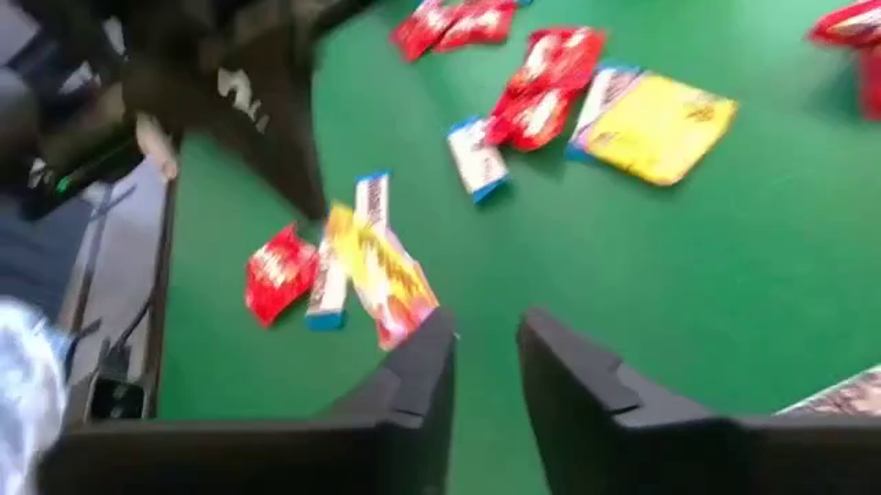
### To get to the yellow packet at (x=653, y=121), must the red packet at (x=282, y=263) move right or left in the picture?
right

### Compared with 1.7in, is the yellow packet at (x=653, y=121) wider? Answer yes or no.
yes

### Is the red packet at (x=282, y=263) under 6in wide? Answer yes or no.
yes

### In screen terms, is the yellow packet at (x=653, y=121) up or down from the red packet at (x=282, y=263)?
up

